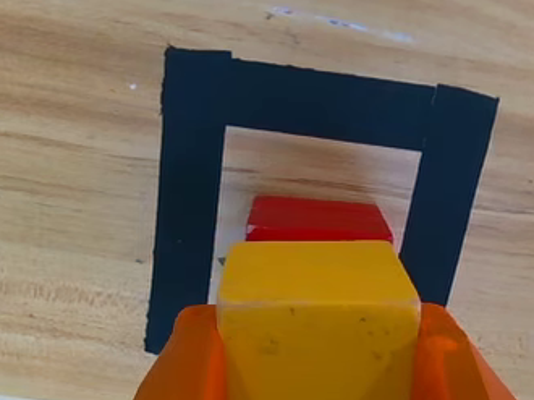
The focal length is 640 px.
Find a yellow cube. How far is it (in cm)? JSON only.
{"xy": [317, 319], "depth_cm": 12.6}
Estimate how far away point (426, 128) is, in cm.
19.8
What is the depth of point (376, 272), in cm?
13.8
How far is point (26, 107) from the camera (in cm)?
19.8
